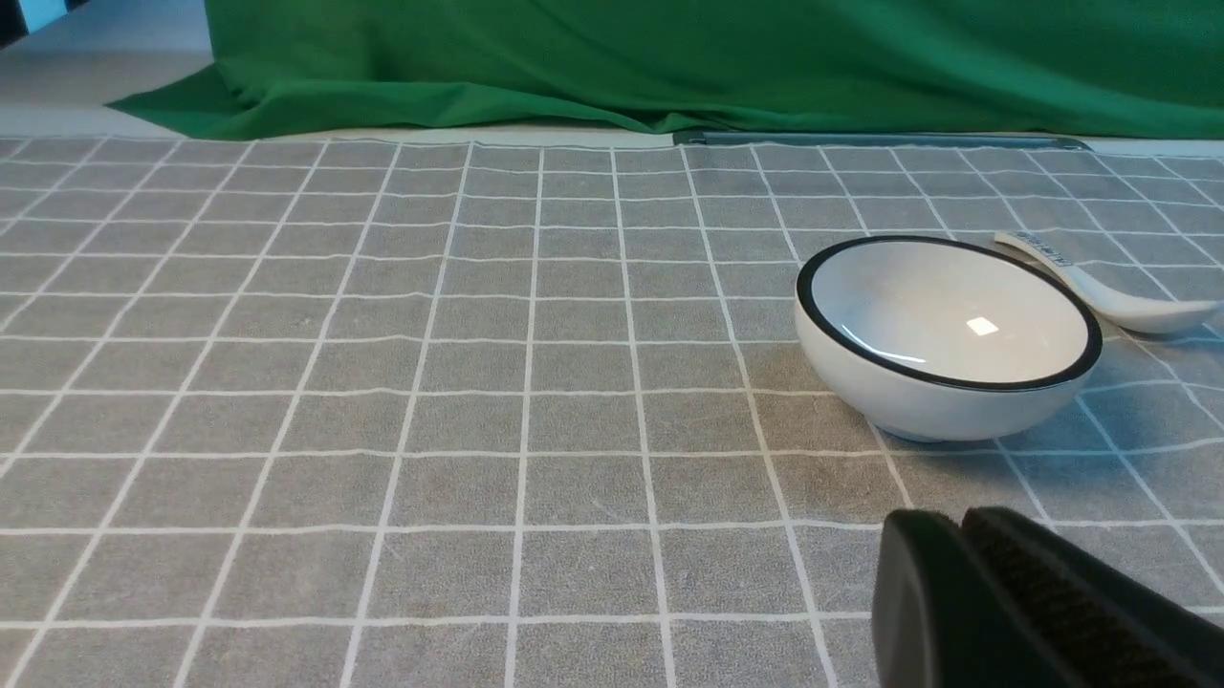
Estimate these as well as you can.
Looking at the bowl located at 950,340, how wide is it? Measure in cm.
Answer:
11.1
How far is the bowl located at 950,340 from where the picture was taken? Measure in cm.
Answer:
37.5
Checking: how far is the spoon located at 1149,316 from my camera right now? Measure in cm.
Answer:
41.8
